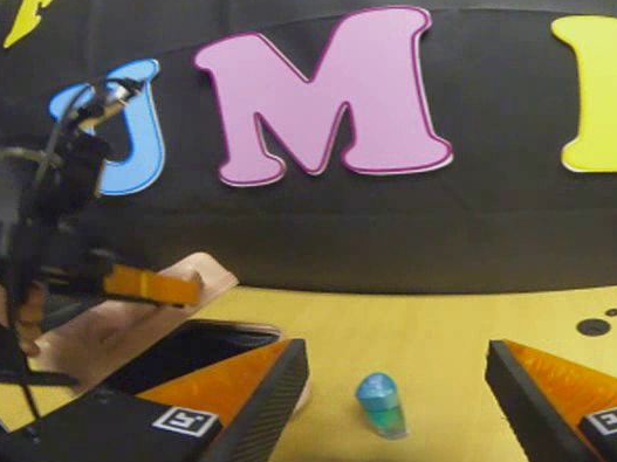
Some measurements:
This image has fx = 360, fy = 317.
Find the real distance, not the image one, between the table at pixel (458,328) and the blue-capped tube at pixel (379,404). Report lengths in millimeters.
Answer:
277 mm
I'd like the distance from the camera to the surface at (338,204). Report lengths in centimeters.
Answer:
55.9 cm
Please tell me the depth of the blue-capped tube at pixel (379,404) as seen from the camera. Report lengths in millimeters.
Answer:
277 mm
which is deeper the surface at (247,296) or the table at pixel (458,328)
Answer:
the surface at (247,296)
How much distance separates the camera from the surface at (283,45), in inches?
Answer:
17.6 in
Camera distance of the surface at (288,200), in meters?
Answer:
0.587 m
